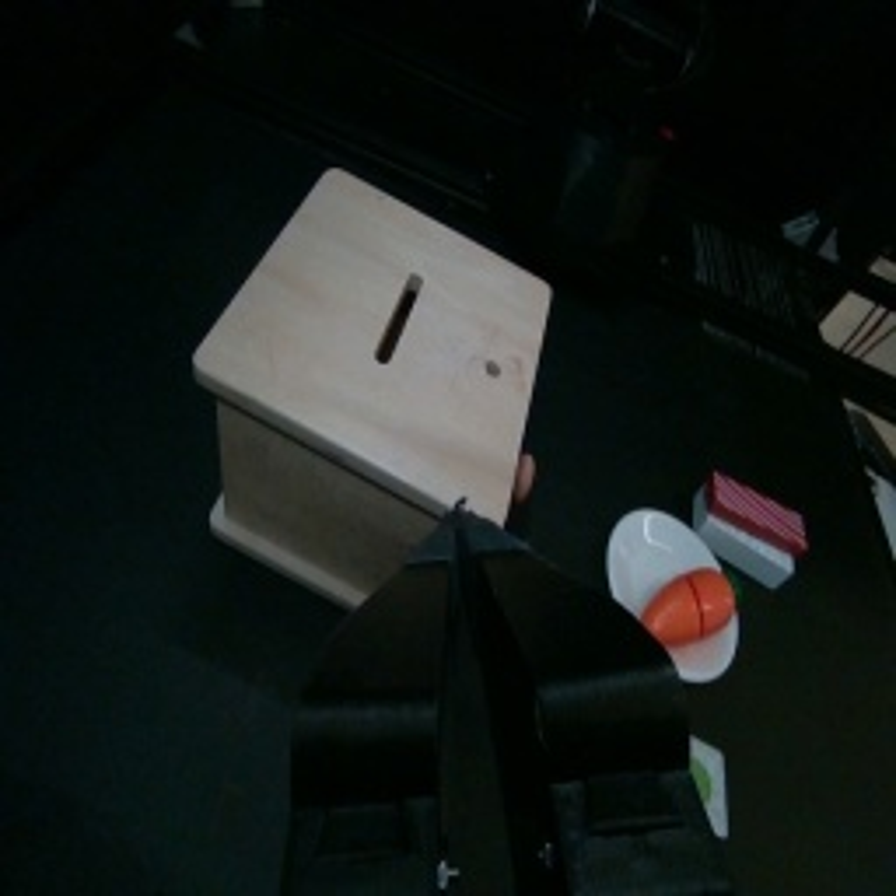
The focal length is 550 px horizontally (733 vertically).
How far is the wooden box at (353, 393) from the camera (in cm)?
23.7
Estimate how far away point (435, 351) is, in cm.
27.7
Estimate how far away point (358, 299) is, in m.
0.281
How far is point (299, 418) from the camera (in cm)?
23.8
